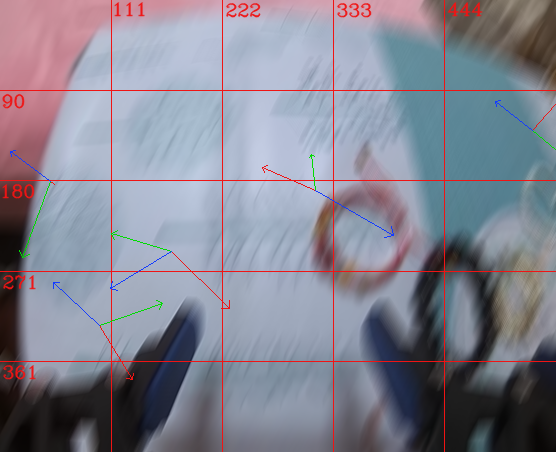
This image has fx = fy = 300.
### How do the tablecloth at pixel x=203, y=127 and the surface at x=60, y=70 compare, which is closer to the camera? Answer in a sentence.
The tablecloth at pixel x=203, y=127 is closer.

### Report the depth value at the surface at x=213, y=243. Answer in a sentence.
The surface at x=213, y=243 sits about 17.3 centimetres away.

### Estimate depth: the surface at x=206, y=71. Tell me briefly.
Depth: 21.3 centimetres.

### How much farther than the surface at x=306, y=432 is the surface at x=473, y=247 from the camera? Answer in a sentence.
Depth difference is 4.7 centimetres.

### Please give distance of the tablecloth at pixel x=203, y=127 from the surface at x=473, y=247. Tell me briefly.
Around 21.4 centimetres.

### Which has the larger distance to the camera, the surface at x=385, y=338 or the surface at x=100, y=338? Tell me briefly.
The surface at x=100, y=338, by depth.

